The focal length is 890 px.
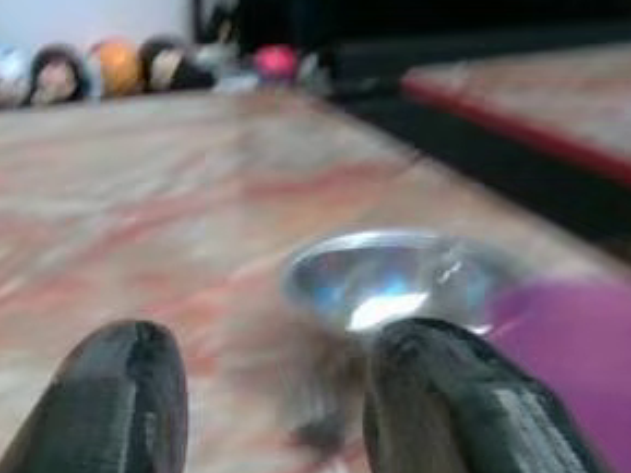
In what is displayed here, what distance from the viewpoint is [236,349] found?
43.4 cm

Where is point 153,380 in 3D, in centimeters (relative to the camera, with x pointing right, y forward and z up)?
(-1.5, 8.0, -1.3)

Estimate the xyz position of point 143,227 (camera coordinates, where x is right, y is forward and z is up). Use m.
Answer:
(-0.121, 0.603, 0.006)

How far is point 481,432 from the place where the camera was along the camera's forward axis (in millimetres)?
72

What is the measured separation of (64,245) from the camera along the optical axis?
0.572 meters

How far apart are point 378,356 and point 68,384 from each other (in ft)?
0.129

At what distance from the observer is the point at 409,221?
61.3cm

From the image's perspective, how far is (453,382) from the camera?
8.0 centimetres

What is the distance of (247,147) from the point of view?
81.5cm

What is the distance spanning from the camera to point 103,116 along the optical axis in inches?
36.61

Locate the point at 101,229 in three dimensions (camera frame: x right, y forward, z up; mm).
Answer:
(-149, 599, 4)

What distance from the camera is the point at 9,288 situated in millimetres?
506

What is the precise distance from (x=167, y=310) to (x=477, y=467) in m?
0.420

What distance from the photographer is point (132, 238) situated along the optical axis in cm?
58.4

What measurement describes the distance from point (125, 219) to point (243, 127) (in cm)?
28.5
